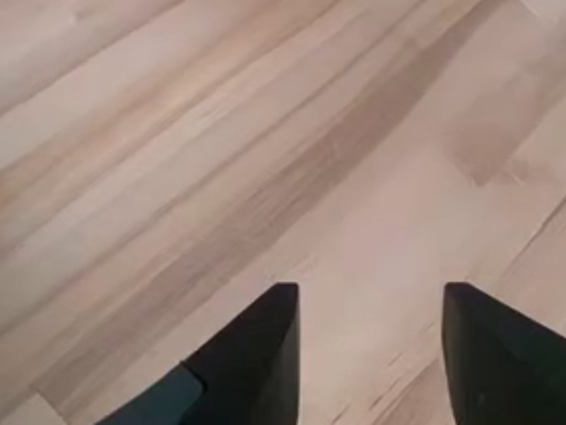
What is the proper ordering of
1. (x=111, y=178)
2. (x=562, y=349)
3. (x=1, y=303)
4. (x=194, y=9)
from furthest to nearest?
(x=194, y=9)
(x=111, y=178)
(x=1, y=303)
(x=562, y=349)

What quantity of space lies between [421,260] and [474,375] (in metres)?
0.304

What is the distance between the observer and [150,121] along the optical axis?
1.196 feet

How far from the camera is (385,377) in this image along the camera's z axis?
35.7 centimetres

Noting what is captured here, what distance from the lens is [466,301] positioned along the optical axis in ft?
0.311

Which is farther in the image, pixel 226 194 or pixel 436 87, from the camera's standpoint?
pixel 436 87

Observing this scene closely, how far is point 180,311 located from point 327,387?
0.087 meters

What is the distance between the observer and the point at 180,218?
35.2 centimetres

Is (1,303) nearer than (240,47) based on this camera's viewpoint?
Yes

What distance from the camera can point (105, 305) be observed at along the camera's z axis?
32.7cm

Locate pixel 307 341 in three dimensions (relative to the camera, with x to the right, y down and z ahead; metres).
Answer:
(0.013, 0.069, 0.351)

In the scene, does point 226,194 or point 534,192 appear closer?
point 226,194

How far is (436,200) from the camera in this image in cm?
40.3

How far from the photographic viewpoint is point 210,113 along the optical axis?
377mm

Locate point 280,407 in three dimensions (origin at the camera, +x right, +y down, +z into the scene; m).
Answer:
(0.000, 0.025, 0.085)

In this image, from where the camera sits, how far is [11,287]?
1.040ft

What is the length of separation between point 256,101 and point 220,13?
6.2 cm

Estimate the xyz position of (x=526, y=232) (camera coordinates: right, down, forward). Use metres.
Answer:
(0.159, 0.013, 0.416)

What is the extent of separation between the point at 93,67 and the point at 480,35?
0.268 m

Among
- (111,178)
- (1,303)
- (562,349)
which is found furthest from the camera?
(111,178)

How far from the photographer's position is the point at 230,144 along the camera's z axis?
1.227 feet

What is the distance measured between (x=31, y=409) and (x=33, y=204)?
0.324 feet

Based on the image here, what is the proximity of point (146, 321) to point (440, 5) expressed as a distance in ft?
0.980
